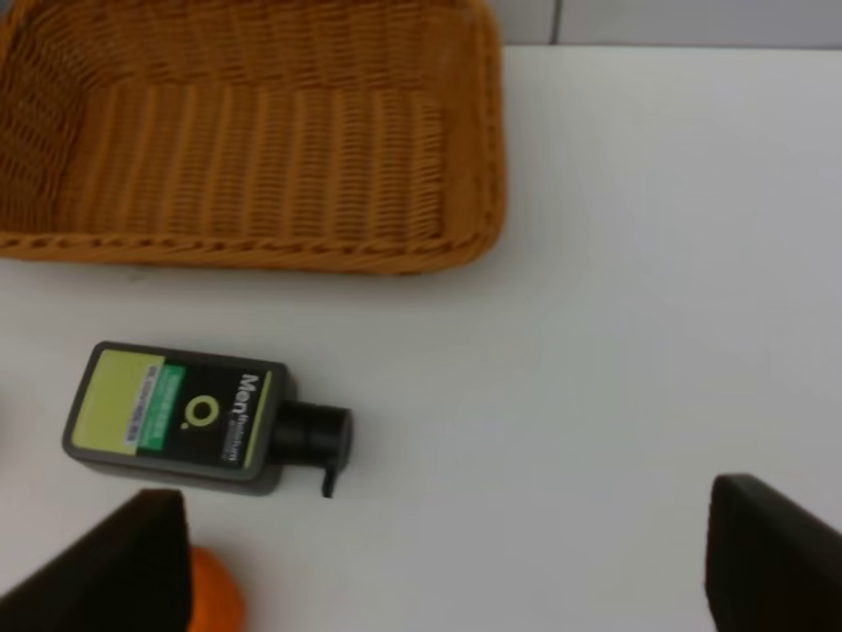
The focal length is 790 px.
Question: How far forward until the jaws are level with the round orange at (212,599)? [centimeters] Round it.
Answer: 19cm

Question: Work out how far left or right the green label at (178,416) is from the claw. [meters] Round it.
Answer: left 0.12m

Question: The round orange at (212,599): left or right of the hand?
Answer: left

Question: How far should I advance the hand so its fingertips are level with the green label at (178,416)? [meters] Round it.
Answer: 0.24m

